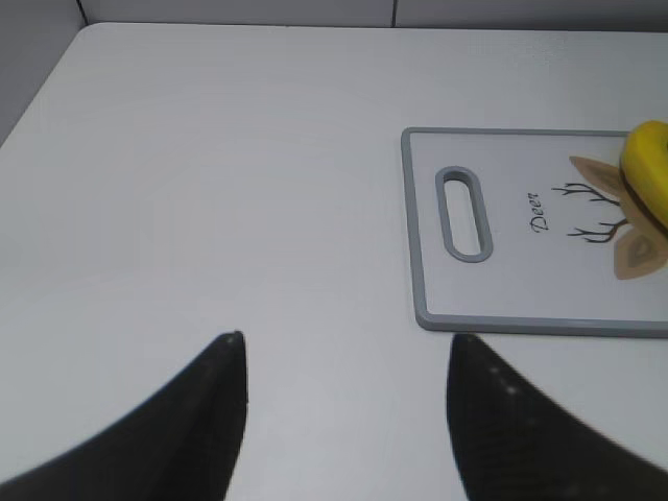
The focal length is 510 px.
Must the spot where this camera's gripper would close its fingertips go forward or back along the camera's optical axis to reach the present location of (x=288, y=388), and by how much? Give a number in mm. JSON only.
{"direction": "forward", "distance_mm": 229}

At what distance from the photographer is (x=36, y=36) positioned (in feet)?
1.81

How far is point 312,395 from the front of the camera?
34.6 cm

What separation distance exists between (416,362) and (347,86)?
1.104 feet

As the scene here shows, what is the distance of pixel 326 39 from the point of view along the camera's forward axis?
0.64 meters

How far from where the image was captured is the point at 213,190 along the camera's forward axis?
46.8 centimetres

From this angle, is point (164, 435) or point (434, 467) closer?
point (164, 435)

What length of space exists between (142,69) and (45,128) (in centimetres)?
12.9

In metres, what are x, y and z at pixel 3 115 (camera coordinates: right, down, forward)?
(-0.327, -0.117, 0.506)

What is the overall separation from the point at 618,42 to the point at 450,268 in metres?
0.43

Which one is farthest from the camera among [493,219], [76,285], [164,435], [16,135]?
[16,135]

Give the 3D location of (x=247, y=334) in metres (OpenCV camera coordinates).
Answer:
(-0.065, 0.073, 0.375)

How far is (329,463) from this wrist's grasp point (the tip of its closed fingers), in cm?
22.7

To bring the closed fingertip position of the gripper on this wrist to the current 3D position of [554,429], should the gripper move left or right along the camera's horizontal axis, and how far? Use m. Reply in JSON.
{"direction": "right", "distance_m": 0.031}

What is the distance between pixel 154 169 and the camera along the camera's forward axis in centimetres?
48.5

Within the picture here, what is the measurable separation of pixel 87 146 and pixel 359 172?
0.27m

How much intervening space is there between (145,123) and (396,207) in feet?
0.90

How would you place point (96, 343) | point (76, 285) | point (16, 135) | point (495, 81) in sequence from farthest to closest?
point (495, 81)
point (16, 135)
point (76, 285)
point (96, 343)

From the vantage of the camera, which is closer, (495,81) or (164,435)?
(164,435)

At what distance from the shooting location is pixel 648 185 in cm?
43.5

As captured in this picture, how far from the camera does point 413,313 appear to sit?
38.7 centimetres

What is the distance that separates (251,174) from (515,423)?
42.4 cm

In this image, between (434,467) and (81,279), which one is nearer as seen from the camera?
(434,467)

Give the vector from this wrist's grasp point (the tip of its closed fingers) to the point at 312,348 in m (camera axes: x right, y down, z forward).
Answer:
(-0.020, 0.049, 0.248)

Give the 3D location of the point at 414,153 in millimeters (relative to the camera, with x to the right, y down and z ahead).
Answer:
(75, -78, 493)

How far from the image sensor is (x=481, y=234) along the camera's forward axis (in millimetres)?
430

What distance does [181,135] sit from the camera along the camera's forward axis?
1.698 feet
